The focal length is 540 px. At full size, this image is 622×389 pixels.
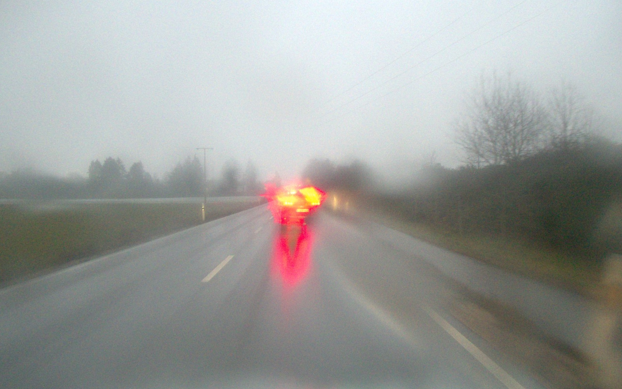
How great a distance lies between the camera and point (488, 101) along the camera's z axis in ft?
88.5

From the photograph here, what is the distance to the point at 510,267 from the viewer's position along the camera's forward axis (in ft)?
44.9

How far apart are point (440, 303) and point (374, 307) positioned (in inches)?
36.5

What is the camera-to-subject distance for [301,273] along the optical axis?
21294 millimetres

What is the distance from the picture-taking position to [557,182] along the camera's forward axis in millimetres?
19429

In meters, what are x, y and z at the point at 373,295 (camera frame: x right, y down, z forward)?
(0.95, 1.48, 8.36)

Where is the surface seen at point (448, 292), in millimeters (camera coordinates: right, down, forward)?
(2356, 1591, 9335)

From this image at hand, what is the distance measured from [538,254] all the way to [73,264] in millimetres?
12606

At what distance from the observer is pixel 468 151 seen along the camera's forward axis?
27.6 meters

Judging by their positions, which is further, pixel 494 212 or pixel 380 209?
pixel 380 209

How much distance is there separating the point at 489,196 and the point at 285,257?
342 inches

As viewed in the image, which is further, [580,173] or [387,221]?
[387,221]

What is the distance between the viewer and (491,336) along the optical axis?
624 centimetres

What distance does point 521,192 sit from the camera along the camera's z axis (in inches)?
843

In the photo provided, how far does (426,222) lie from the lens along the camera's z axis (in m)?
31.6

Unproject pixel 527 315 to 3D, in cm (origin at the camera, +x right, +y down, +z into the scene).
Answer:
(293, 156, 738)

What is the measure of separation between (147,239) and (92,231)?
2412 centimetres

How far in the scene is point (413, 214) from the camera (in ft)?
113

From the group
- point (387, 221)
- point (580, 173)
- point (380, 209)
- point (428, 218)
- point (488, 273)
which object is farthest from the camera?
point (380, 209)

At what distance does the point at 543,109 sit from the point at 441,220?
9130 millimetres

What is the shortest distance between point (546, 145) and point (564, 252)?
761 inches

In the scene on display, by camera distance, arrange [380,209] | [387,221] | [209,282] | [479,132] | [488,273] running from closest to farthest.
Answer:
[209,282] → [488,273] → [479,132] → [387,221] → [380,209]

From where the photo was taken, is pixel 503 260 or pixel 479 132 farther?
pixel 479 132
